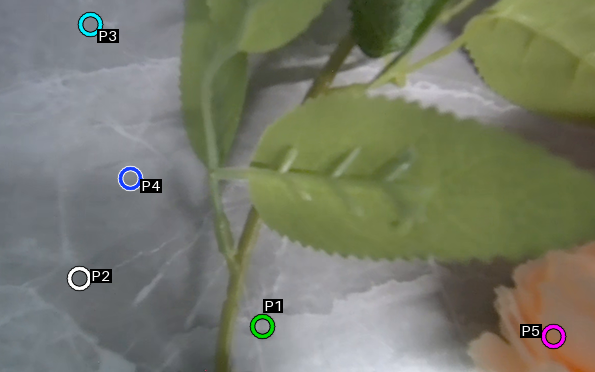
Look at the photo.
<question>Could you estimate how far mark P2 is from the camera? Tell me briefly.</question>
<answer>It's roughly 8.9 cm from the lens.</answer>
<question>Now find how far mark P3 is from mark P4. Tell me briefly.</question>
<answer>My estimate is 4.6 cm.</answer>
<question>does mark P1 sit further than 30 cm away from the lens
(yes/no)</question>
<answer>No.</answer>
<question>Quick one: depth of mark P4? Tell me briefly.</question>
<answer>Mark P4 sits about 9.5 cm away.</answer>
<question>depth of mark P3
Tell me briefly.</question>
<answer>Roughly 9.4 cm from the viewpoint.</answer>
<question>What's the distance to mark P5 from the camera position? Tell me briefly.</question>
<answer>Looks like 9.0 cm.</answer>
